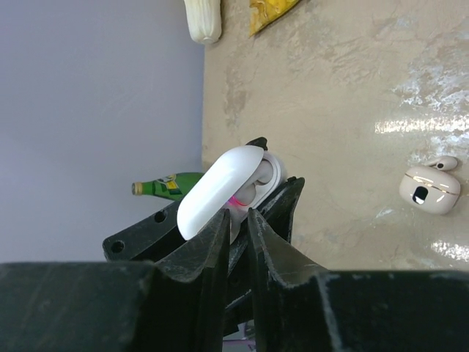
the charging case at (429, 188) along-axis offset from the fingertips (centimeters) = 10
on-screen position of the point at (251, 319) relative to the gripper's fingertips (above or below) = below
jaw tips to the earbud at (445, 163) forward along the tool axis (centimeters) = 12
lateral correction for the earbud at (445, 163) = right
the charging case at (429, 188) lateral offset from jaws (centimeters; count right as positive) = 19
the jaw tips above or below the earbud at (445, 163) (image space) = below
